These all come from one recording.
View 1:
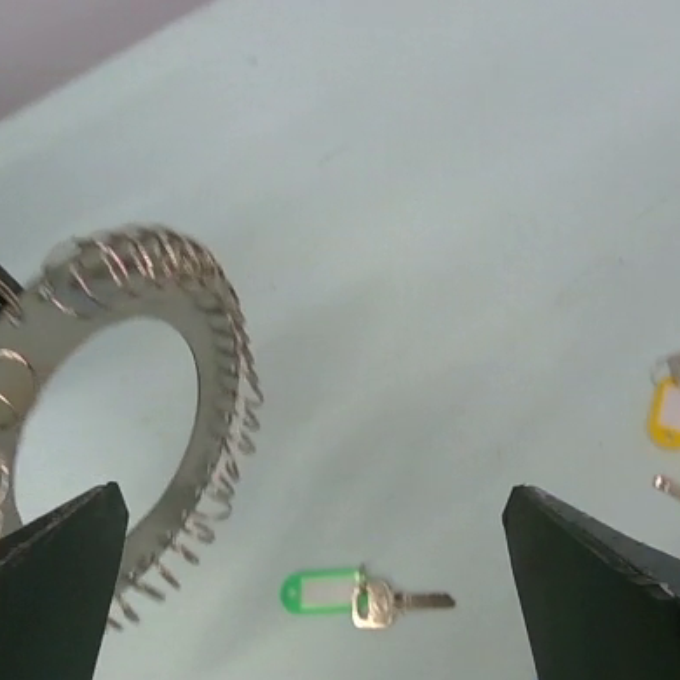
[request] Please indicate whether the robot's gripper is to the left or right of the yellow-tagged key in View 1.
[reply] Left
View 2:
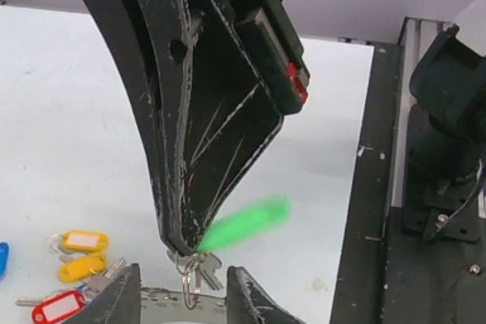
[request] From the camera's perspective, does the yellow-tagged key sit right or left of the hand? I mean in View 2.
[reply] Left
